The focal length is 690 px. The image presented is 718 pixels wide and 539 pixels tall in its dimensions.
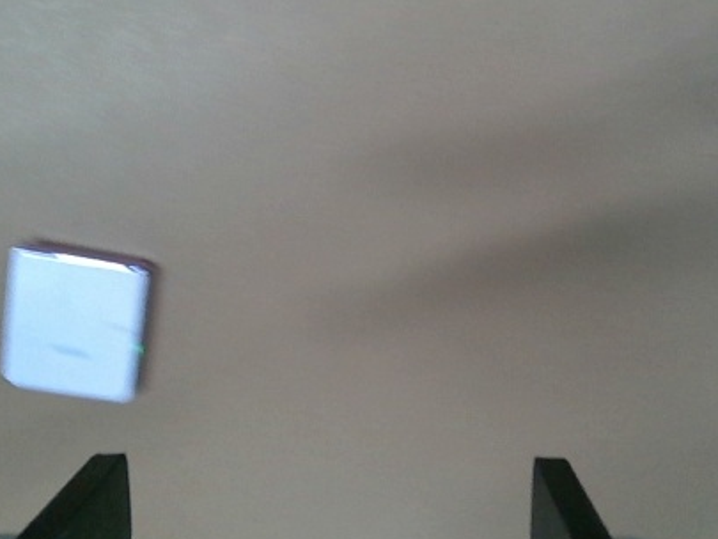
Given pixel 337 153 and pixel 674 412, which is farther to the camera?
pixel 674 412

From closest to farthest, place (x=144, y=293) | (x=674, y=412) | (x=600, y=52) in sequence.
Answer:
(x=600, y=52)
(x=144, y=293)
(x=674, y=412)

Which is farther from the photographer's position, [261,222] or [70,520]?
[261,222]

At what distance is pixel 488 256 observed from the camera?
1.321 feet

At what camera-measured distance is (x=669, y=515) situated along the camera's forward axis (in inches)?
17.89

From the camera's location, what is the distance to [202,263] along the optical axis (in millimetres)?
406

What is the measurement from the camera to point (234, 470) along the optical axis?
44.6 cm

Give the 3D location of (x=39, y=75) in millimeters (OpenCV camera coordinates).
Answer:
(-175, -107, 374)

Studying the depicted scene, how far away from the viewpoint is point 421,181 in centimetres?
39.0

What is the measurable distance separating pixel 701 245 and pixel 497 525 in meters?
0.222

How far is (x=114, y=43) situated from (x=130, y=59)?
1.2 cm

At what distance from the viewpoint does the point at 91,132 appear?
1.258 ft

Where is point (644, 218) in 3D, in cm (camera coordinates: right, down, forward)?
(16.7, -3.0, 39.5)

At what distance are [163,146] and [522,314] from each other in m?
0.231

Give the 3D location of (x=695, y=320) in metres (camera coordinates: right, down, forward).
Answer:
(0.206, 0.031, 0.413)

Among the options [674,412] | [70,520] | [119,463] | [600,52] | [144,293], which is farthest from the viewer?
[674,412]

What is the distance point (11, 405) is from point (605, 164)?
38.6 centimetres

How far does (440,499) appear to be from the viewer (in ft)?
1.481

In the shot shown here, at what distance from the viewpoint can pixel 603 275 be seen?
0.406m

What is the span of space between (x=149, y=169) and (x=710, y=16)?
323mm

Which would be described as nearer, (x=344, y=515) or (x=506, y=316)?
(x=506, y=316)

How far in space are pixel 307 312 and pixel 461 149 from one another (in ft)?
0.434

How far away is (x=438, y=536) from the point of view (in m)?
0.460
